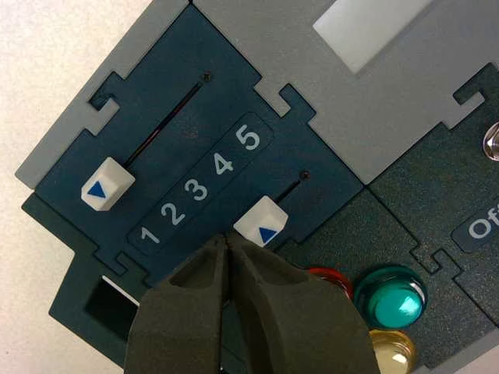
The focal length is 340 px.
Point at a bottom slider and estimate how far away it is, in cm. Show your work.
Pixel: (261, 222)
Endpoints: (249, 210), (275, 236)
Size in pixels = √((275 - 249)² + (236 - 210)²) = 37 px
Real size ≈ 1.5 cm
Distance from the camera = focal length × real size / size in pixels = 340 × 1.5 / 37 = 13.8 cm
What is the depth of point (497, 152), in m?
0.13
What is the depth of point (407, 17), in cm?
12.1
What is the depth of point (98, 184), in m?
0.13
